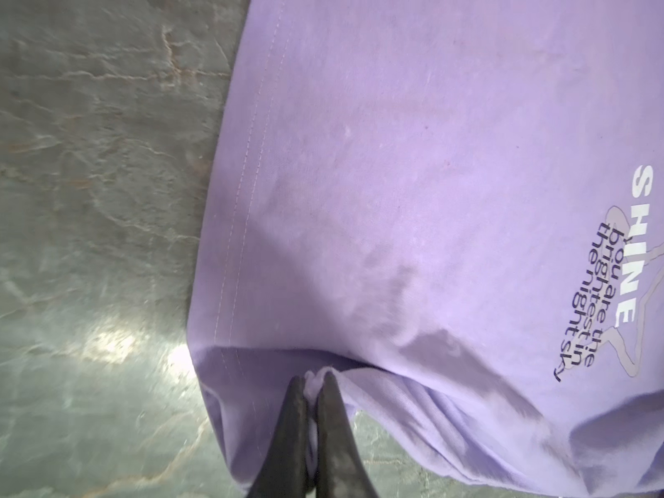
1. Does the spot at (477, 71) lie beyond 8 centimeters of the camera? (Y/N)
Y
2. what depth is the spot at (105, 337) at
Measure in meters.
0.116 meters
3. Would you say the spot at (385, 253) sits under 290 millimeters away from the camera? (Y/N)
Y
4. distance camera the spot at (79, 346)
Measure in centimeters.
11.2 centimeters
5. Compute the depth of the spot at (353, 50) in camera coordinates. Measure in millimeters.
132 millimeters
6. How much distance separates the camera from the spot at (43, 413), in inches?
4.4 inches
